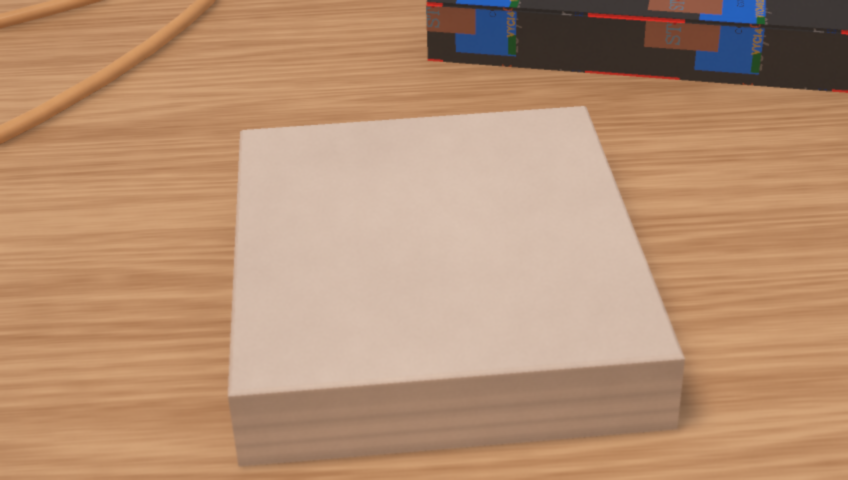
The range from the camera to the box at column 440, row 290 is 30 cm.
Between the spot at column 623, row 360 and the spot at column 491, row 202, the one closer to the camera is the spot at column 623, row 360.
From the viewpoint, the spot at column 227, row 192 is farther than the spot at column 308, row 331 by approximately 9 cm.
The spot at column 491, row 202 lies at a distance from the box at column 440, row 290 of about 4 cm.
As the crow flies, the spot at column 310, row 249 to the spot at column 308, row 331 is 3 cm.
